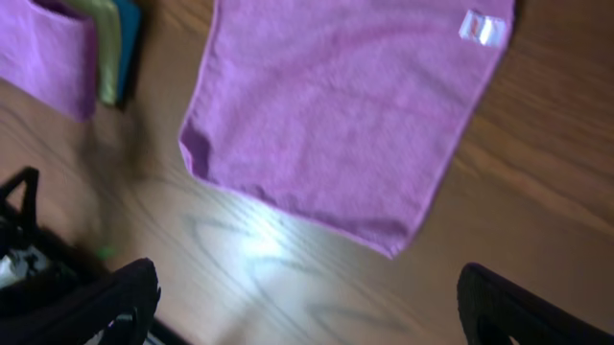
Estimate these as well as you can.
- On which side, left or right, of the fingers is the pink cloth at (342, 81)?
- right
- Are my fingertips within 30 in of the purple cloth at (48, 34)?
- yes
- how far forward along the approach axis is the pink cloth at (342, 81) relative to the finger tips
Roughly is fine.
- 27 cm
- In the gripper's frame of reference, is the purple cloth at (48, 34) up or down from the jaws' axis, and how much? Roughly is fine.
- 7 cm up
